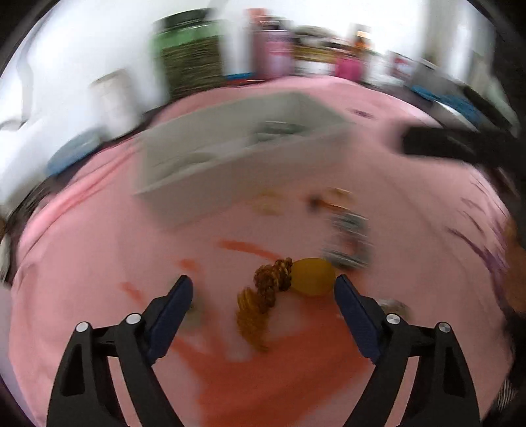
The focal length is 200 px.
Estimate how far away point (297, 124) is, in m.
0.210
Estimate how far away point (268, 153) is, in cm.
13.7
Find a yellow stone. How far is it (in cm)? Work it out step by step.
Pixel: (312, 276)
Edges: (312, 297), (315, 257)
Size in the image = sqrt((315 - 312)^2 + (297 - 257)^2) = 40 px
Real size: about 2.5 cm
Distance from the camera = focal length * real size / size in the image = 200 * 2.5 / 40 = 12.5 cm
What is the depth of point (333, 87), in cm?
30.8
